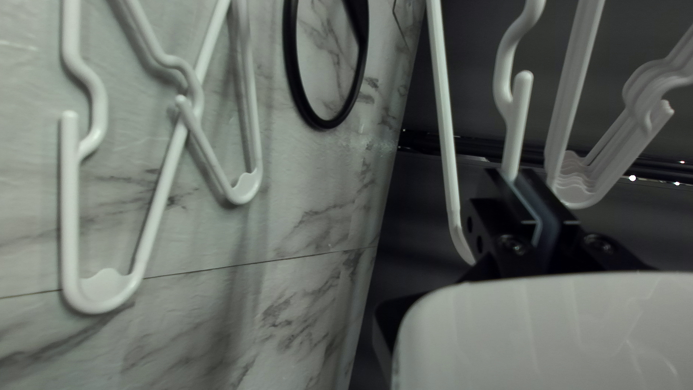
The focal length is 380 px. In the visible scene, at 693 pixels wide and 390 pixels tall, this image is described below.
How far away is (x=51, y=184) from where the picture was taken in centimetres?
14.3

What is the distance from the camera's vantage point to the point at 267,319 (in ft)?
1.08

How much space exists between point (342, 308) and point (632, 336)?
1.593ft

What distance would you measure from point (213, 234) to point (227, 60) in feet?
0.34

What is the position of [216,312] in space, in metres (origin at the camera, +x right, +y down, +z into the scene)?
(-0.088, 0.075, 0.256)

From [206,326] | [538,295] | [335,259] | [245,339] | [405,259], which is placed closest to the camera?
[538,295]

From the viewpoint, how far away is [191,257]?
0.22 m

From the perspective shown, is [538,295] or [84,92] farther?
[84,92]

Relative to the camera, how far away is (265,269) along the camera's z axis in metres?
0.31

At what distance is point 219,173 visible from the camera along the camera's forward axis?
0.744ft

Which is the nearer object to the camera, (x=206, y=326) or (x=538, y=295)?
(x=538, y=295)

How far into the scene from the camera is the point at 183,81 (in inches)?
7.58

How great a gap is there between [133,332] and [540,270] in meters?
0.19

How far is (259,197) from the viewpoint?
10.98 inches

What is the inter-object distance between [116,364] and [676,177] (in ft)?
2.55

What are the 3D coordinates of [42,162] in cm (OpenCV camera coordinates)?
(-11.1, -1.3, 13.9)

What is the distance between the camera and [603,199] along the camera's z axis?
0.65 m

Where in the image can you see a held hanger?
(517, 130)
